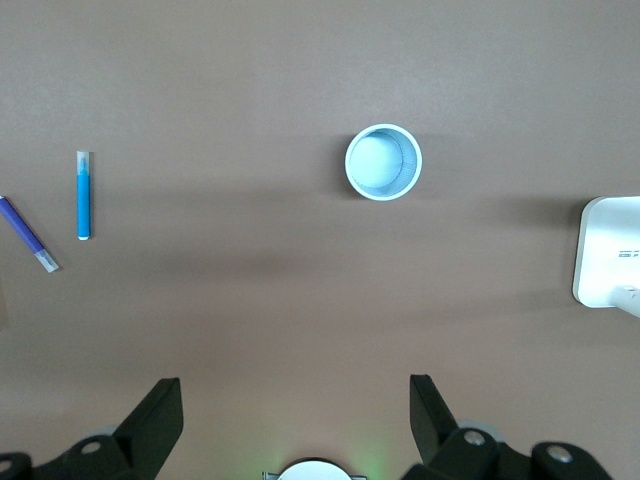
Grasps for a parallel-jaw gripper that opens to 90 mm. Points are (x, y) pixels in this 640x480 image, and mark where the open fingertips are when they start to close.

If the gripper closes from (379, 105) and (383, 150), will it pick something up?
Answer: Yes

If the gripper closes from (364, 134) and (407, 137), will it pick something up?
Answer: No

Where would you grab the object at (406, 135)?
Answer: [[349, 130], [421, 142]]

